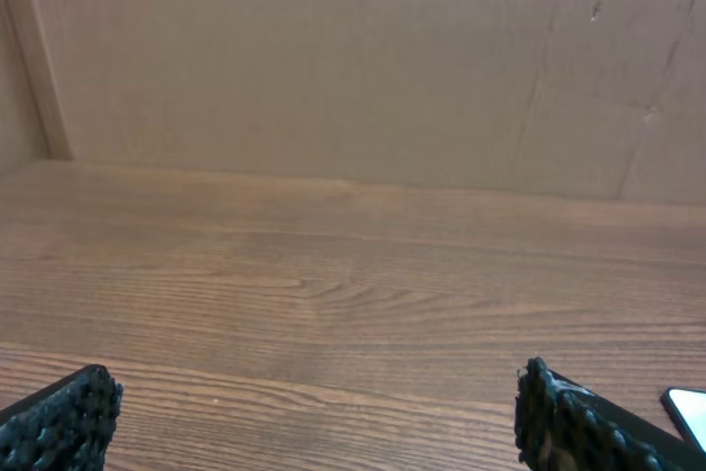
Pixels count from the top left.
The lateral move that lines the hand up with the phone located at (702,411) is 0.252 m to the right.
Looking through the camera, the phone located at (702,411) is about 0.278 m away.
Measured in the wrist cam image, the phone located at (702,411)'s vertical distance from the end effector's aim line is 0.154 m down.
